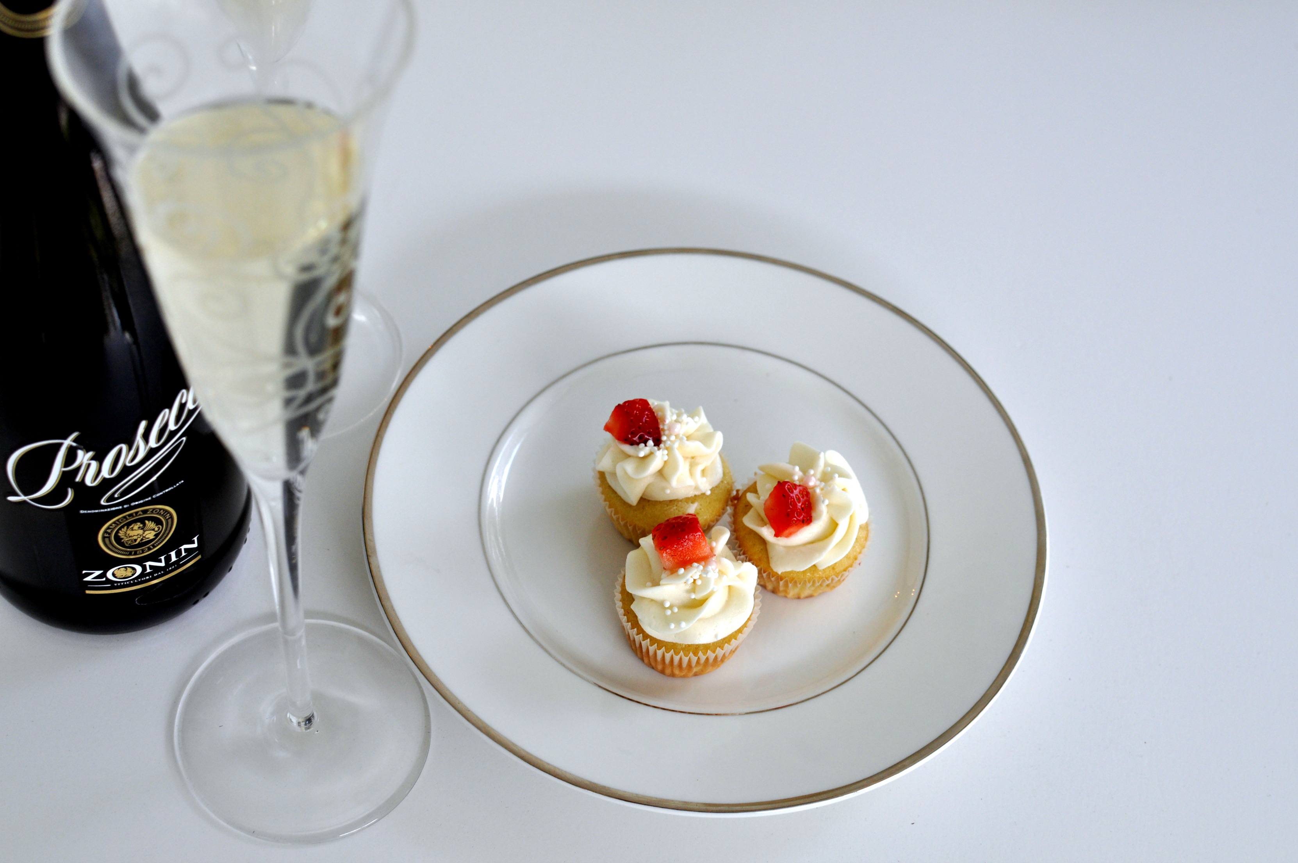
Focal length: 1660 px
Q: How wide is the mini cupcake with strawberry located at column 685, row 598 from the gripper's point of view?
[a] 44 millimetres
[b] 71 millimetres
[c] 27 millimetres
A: a
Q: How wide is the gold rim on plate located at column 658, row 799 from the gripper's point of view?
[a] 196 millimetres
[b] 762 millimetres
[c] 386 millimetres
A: a
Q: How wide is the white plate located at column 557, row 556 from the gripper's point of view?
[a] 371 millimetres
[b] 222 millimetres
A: b
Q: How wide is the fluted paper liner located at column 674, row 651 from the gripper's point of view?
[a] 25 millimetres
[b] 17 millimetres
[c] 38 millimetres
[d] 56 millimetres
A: c
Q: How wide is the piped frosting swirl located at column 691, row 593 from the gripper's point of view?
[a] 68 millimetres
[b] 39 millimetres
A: b
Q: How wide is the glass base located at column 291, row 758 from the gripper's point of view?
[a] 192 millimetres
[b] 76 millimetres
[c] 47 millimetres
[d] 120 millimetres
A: b
